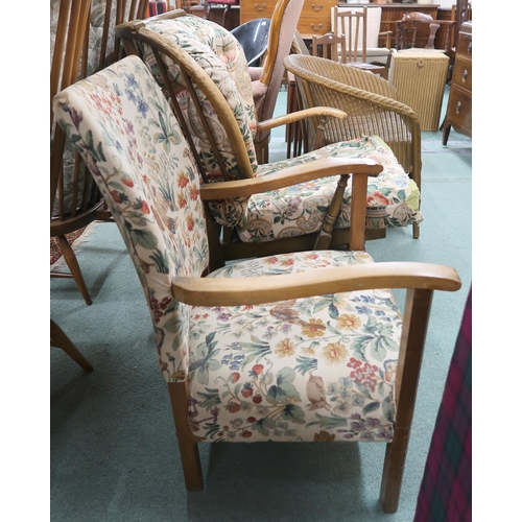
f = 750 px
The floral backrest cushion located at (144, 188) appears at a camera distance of 134 cm.
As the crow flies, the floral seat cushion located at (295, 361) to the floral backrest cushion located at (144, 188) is 43 cm.
